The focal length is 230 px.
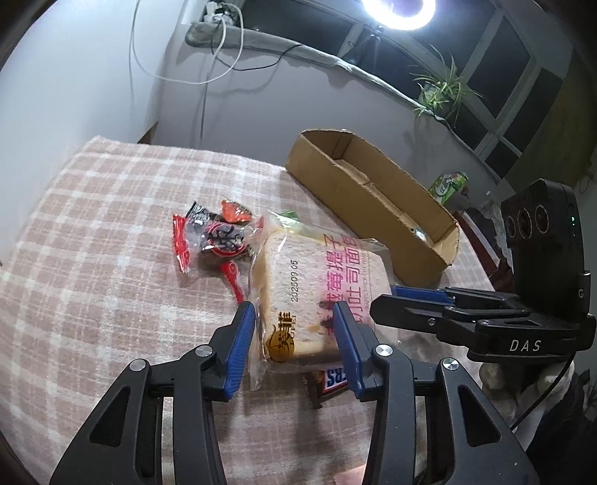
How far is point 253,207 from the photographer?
0.815 feet

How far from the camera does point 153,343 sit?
12.6cm

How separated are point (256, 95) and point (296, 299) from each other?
0.637m

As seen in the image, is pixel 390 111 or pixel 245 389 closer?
pixel 245 389

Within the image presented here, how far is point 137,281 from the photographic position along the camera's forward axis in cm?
14.7

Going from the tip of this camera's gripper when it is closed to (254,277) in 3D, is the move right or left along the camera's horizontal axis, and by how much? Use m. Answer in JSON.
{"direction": "left", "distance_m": 0.022}

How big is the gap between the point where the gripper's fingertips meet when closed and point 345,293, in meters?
0.031

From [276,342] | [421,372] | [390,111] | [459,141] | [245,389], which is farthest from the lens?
[459,141]

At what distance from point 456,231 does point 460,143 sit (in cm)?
71.4

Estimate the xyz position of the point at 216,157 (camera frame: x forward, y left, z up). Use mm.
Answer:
(278, 105, 120)

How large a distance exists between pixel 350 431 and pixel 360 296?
112 mm

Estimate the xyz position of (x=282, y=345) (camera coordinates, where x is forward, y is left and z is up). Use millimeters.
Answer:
(102, 6, -46)

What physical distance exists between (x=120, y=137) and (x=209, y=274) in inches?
16.68

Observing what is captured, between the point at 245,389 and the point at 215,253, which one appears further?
the point at 215,253

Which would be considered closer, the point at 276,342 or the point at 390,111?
the point at 276,342

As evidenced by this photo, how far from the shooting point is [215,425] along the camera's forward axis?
0.354 ft

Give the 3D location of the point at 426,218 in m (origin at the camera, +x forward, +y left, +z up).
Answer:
(0.351, -0.230, 0.052)

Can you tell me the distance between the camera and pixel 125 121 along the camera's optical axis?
0.331m

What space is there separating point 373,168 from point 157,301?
0.389 m

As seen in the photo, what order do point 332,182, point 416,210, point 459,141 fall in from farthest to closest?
1. point 459,141
2. point 416,210
3. point 332,182

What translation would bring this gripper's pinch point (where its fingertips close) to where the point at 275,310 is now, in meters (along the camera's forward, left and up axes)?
(-0.023, 0.009, 0.005)

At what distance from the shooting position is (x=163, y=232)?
0.605ft

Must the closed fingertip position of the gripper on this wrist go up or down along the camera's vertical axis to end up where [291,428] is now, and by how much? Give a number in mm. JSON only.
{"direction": "down", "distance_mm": 90}

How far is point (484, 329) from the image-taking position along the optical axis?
0.072 metres

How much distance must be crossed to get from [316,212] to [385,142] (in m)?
0.605

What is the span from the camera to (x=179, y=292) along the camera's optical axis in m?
0.157

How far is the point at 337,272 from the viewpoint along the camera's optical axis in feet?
0.439
